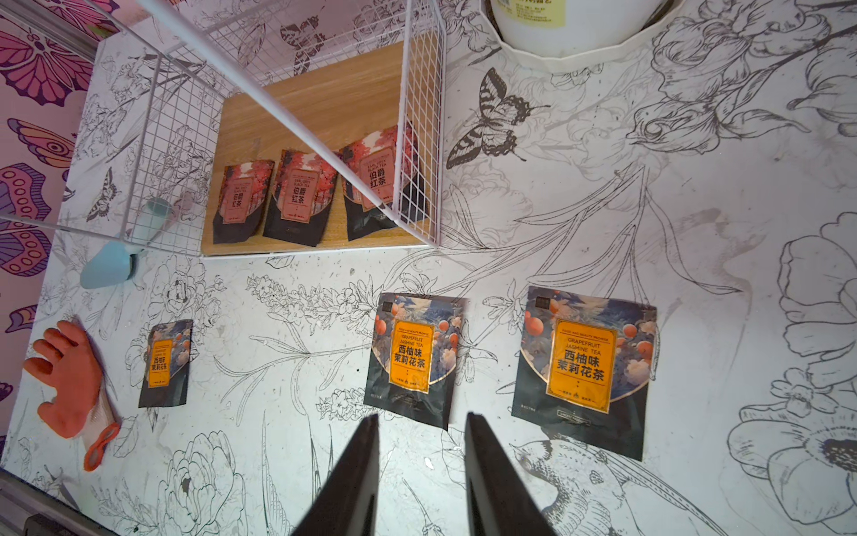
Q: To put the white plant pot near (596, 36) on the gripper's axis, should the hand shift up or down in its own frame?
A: up
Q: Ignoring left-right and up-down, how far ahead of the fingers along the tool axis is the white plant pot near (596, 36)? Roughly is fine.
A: ~20cm
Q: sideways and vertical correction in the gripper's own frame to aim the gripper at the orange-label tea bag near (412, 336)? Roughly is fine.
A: left by 1cm, down by 8cm
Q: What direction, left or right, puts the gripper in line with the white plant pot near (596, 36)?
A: right
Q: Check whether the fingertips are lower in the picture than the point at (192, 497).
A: no
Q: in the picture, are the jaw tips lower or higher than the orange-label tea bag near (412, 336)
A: lower
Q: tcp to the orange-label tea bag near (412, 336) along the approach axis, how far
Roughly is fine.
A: ~14cm
